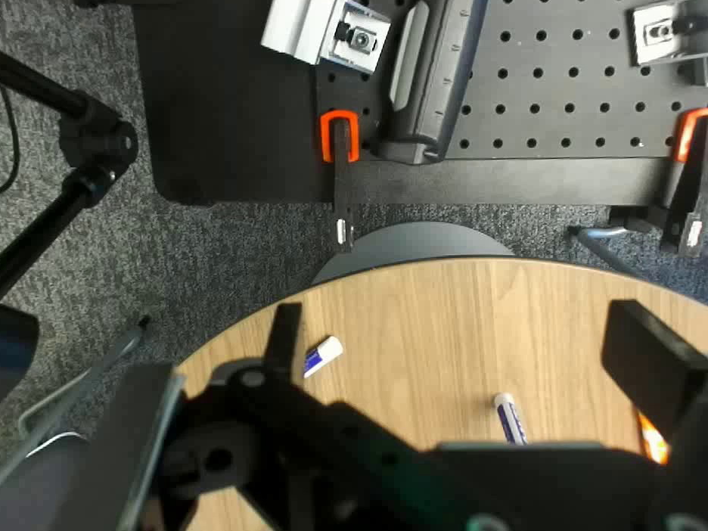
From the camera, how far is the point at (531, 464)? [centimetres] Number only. 9.4
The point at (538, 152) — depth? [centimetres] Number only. 43.7
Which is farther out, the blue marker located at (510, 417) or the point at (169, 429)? blue marker located at (510, 417)
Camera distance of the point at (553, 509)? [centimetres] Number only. 8.4
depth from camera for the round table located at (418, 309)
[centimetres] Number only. 53.6
